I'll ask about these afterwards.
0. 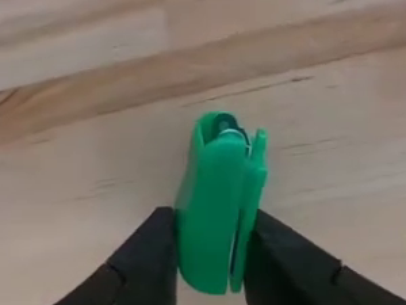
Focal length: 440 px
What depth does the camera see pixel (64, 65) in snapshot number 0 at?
91 mm.

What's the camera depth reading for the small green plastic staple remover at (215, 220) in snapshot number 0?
90 mm.

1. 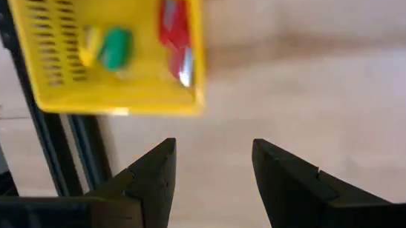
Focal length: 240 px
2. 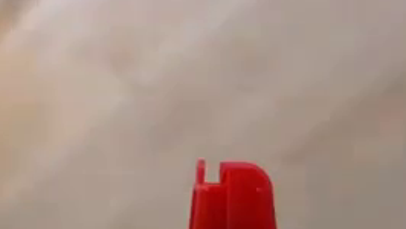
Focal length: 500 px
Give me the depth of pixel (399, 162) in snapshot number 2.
166 mm.

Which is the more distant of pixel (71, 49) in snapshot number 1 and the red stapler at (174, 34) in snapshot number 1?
Pixel (71, 49) in snapshot number 1.

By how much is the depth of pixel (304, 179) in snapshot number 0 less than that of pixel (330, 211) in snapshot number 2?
67 mm.

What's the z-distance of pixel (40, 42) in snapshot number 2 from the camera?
256 mm.

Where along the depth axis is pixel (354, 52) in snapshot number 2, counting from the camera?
179 mm.

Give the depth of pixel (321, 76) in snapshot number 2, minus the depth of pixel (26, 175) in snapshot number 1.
-139 mm.

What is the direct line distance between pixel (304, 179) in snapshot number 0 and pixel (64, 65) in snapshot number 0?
61 mm.

